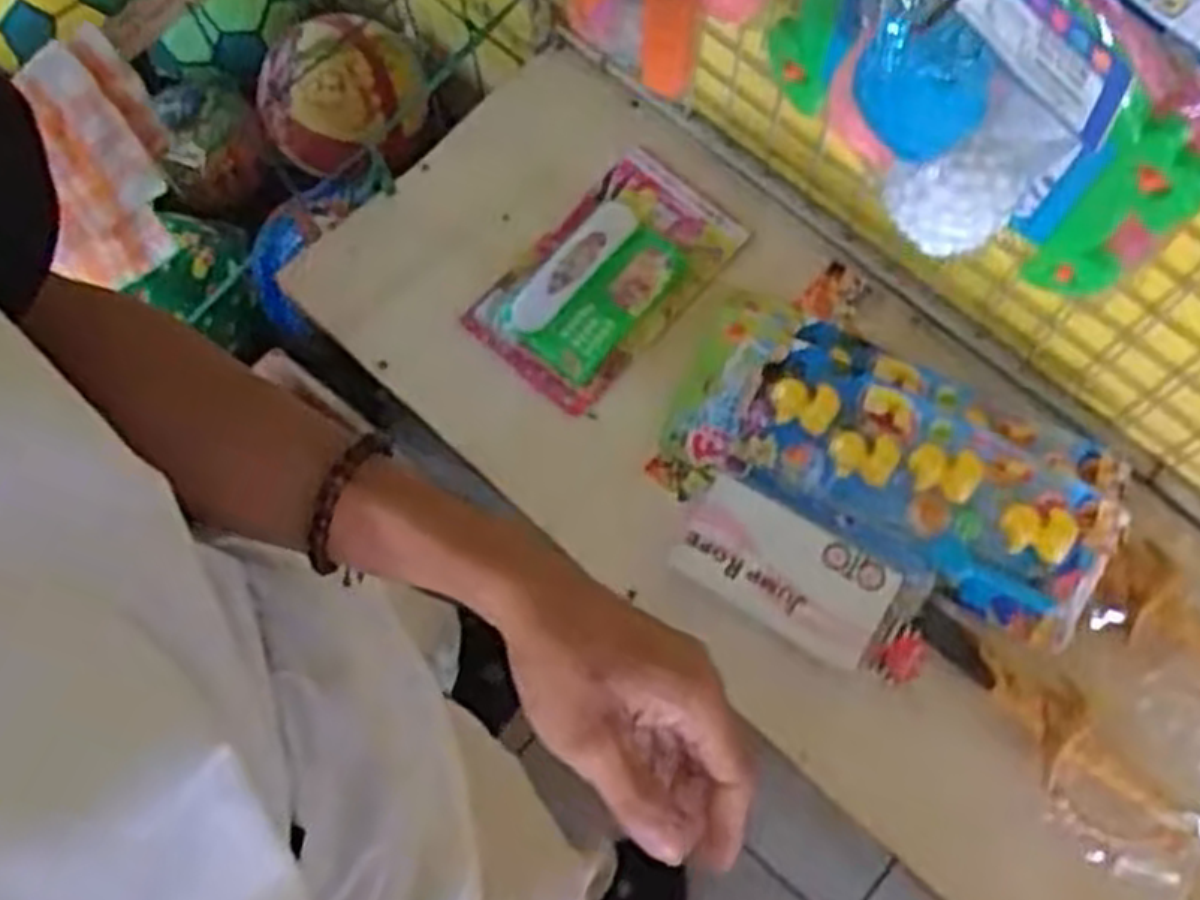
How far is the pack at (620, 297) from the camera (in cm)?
107.3
